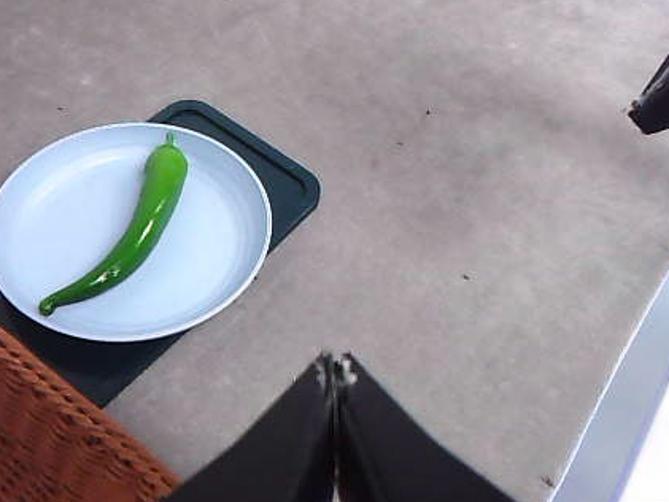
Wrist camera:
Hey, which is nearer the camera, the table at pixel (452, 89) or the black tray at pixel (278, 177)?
the black tray
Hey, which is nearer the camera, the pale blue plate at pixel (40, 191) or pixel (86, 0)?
the pale blue plate at pixel (40, 191)
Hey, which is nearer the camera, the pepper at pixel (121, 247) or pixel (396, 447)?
pixel (396, 447)
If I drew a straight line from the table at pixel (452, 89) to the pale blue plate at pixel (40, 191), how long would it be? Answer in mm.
about 384 mm
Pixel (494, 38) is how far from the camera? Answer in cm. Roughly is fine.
about 75 cm
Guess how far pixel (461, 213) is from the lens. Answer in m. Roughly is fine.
about 0.60 m
